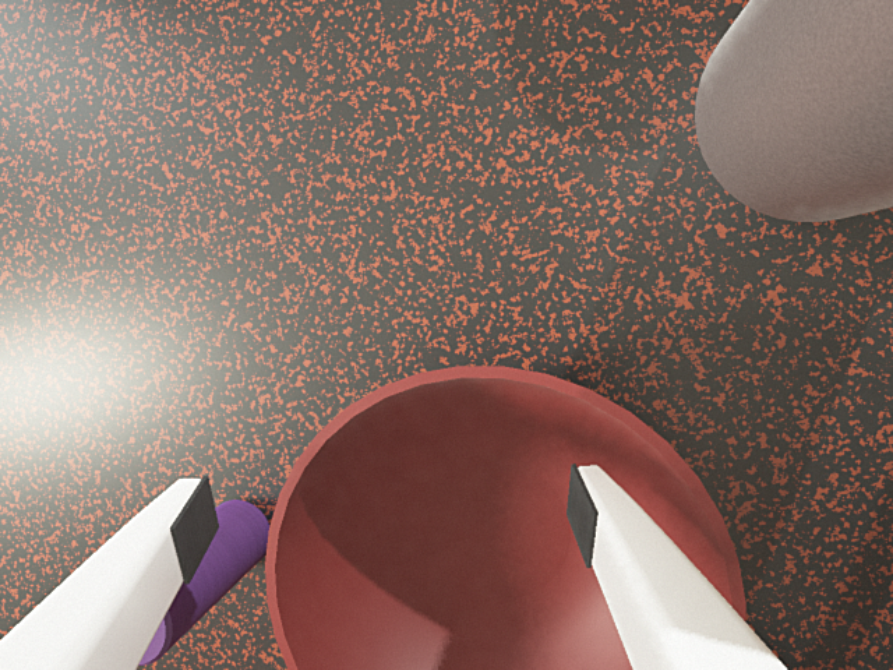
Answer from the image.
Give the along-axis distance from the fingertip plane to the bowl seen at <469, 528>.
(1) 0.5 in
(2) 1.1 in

(2)

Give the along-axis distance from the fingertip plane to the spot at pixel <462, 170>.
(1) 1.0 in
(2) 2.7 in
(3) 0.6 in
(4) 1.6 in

(2)

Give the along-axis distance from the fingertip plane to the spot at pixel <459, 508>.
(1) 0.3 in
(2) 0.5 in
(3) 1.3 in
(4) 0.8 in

(3)

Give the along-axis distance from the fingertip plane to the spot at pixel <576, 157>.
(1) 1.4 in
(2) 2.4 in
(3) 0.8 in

(2)

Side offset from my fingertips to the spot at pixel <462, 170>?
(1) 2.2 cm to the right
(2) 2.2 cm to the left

(1)

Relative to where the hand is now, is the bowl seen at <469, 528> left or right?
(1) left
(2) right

(2)

